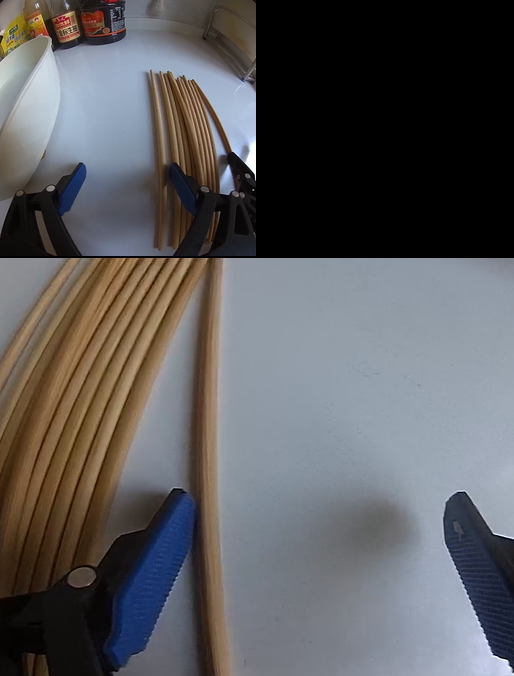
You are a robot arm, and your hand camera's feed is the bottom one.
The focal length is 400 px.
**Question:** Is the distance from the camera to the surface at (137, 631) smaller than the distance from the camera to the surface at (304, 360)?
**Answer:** Yes

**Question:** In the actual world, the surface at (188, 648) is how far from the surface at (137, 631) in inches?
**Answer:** 1.6 inches

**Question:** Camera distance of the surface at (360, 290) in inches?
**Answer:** 6.4 inches

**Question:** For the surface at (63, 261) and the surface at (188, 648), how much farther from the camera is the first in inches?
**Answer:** 2.3 inches

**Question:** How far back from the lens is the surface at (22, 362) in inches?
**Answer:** 5.9 inches

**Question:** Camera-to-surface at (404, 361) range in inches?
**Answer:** 5.9 inches

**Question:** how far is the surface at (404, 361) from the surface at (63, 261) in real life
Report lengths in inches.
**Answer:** 7.0 inches

